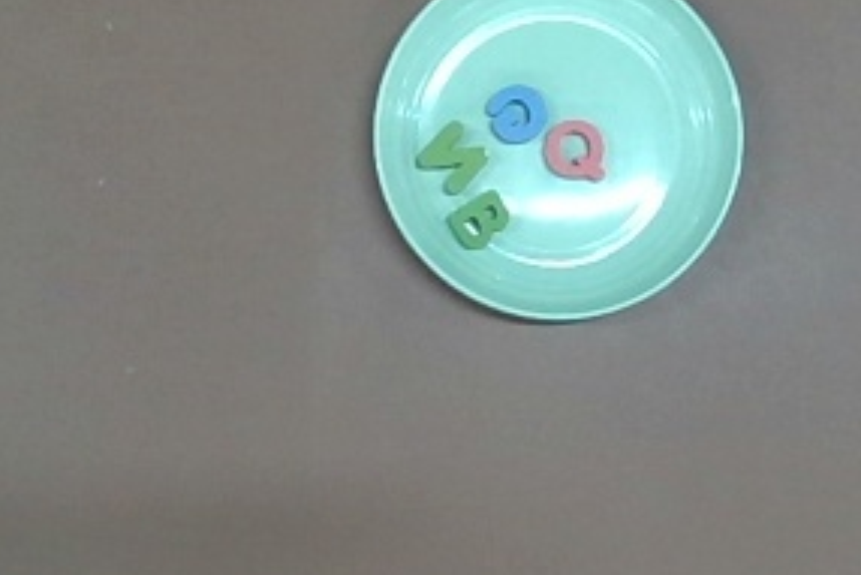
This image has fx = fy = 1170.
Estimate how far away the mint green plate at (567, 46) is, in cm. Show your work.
Real size ≈ 19.8 cm
Edge pixels: (427, 6), (689, 267)
Size in pixels = sqrt((689 - 427)^2 + (267 - 6)^2) = 370 px
Distance from the camera = focal length * real size / size in pixels = 1170 * 19.8 / 370 = 62.6 cm
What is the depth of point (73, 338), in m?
0.640
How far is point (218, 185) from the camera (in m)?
0.642
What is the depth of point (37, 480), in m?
0.639
